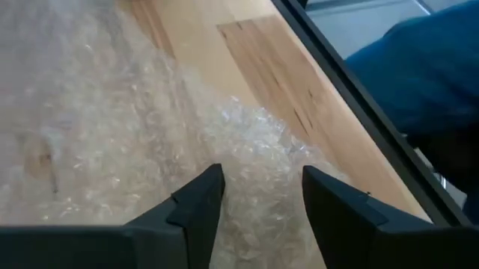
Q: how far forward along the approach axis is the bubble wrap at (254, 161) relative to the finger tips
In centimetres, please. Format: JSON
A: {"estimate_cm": 1.2}
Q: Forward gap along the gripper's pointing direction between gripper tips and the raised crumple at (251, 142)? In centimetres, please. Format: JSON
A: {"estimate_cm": 2.0}
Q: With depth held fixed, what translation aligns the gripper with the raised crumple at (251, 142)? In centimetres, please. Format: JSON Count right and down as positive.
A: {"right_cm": -0.5, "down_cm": -1.0}
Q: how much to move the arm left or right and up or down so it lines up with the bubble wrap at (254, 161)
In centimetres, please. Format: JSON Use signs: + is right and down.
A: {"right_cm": -0.3, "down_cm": -0.3}
